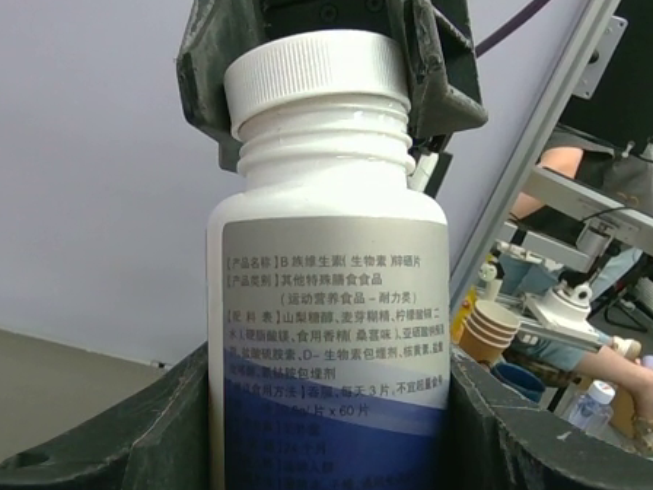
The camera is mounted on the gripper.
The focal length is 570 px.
Give me the depth of pixel 525,231. Tell me briefly.
Answer: In camera coordinates, pixel 525,231 has a depth of 90.6 cm.
Give me the depth of pixel 467,207. Tell me briefly.
Answer: In camera coordinates, pixel 467,207 has a depth of 77.7 cm.
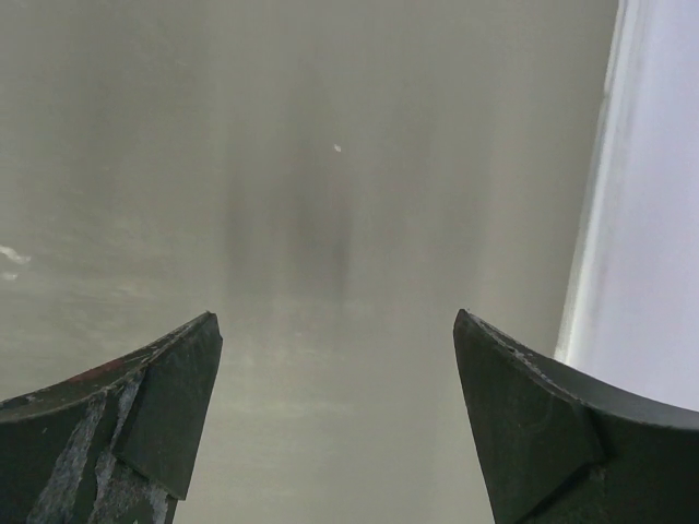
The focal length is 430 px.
Give me the depth of pixel 232,362. Tell me briefly.
Answer: In camera coordinates, pixel 232,362 has a depth of 23.9 cm.
Give me the depth of pixel 406,415. Tell me briefly.
Answer: In camera coordinates, pixel 406,415 has a depth of 27.4 cm.
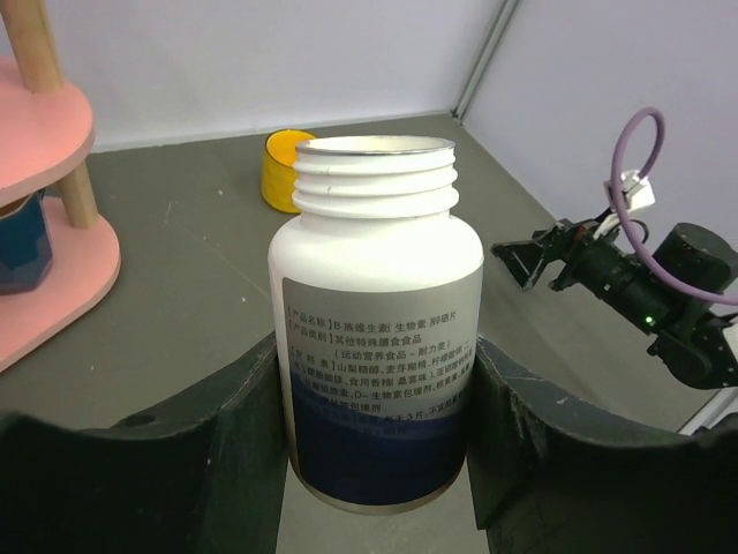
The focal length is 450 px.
Give me the depth of pixel 216,46. Tell me briefly.
Answer: In camera coordinates, pixel 216,46 has a depth of 63.8 cm.
Give me the depth of pixel 173,322. Tell me briefly.
Answer: In camera coordinates, pixel 173,322 has a depth of 49.4 cm.
